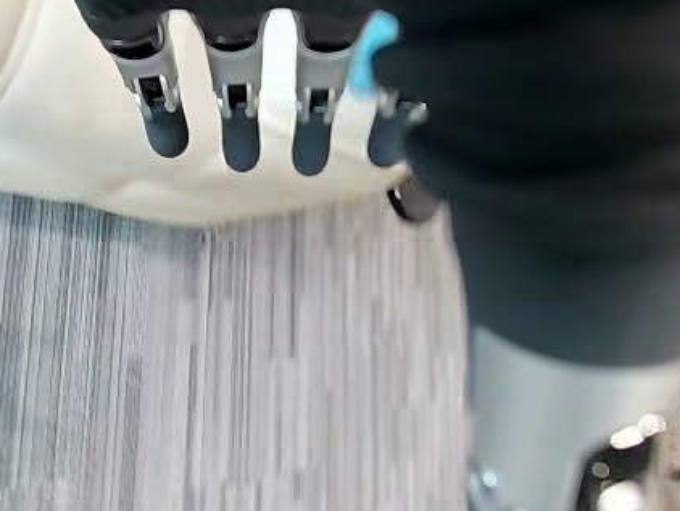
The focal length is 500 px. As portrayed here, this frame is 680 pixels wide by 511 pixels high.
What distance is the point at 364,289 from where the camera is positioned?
1.35 m

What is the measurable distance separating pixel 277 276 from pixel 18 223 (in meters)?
0.52

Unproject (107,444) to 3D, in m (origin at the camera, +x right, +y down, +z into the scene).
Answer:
(-0.347, 0.281, 0.743)

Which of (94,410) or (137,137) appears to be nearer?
(137,137)

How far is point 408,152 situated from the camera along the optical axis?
0.226 feet

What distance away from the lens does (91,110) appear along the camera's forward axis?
373mm

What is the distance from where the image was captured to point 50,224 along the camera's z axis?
0.69 m

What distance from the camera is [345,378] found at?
1253 mm

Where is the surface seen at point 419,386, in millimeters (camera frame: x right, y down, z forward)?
(242, 400, 1568)

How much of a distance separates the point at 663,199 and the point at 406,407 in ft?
4.98

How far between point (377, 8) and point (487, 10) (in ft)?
0.06

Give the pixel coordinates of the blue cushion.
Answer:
[376, 36]

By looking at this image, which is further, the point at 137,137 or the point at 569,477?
the point at 137,137

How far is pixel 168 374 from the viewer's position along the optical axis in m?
0.83

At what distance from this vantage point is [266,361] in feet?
3.36

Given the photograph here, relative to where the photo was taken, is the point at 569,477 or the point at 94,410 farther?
the point at 94,410

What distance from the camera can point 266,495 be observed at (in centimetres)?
100.4

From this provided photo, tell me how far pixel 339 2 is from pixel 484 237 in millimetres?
45
